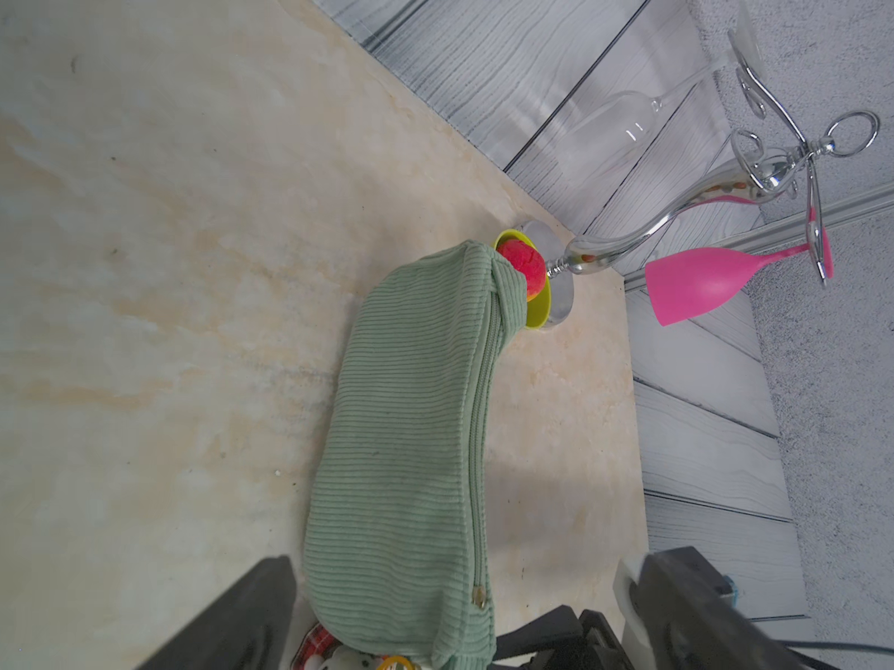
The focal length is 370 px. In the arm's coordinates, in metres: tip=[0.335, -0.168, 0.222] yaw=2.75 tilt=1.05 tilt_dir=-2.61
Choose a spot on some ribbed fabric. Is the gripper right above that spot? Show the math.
Ribbed fabric: at (396, 556)
Where the gripper would land: (215, 514)
Offset right in the image ≈ 0.080 m
Offset up in the image ≈ -0.022 m
Image right, in the arm's axes = (cos(yaw), sin(yaw)) = (cos(2.75), sin(2.75)) = (-0.924, 0.382)
Image up, in the arm's axes = (-sin(yaw), cos(yaw)) = (-0.382, -0.924)
Move = offset right × image right + offset up × image up = 0.080 × (-0.924, 0.382) + (-0.022) × (-0.382, -0.924) = (-0.066, 0.051) m
Target = tip + move = (0.335, -0.168) + (-0.066, 0.051) = (0.269, -0.117) m
Distance to move = √((-0.066)² + 0.051²) = 0.083 m
Lined up (within 0.02 m)? 0.083 ≥ 0.02, so no
